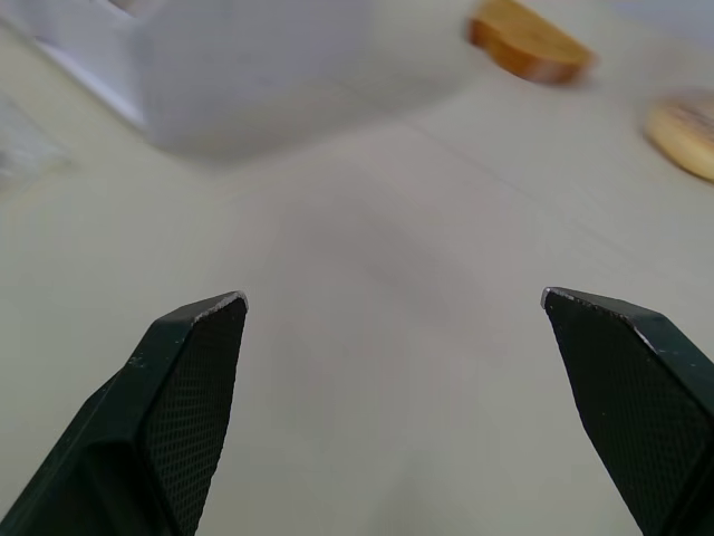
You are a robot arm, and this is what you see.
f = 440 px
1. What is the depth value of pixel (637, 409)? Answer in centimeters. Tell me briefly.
6.9 cm or so.
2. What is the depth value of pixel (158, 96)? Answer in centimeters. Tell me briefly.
23.8 cm or so.
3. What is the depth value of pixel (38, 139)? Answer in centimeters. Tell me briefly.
23.3 cm or so.
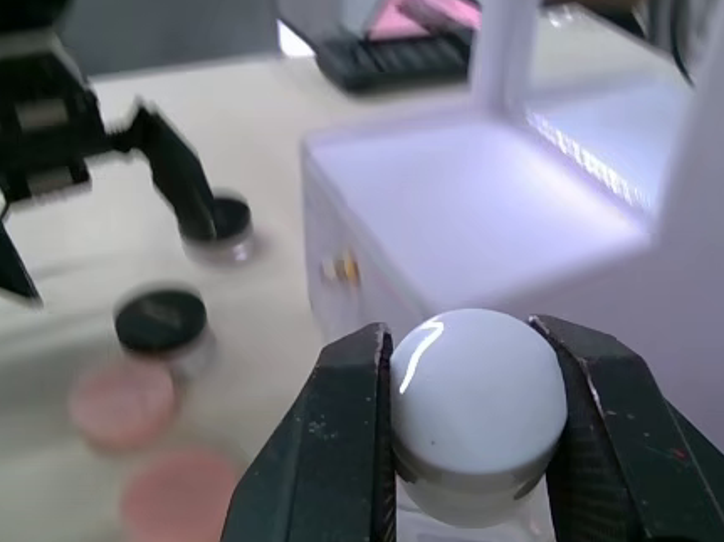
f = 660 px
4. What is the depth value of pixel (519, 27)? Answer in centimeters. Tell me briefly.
35.9 cm or so.
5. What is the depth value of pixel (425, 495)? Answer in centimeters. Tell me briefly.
8.1 cm or so.
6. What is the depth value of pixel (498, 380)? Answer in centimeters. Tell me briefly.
8.0 cm or so.
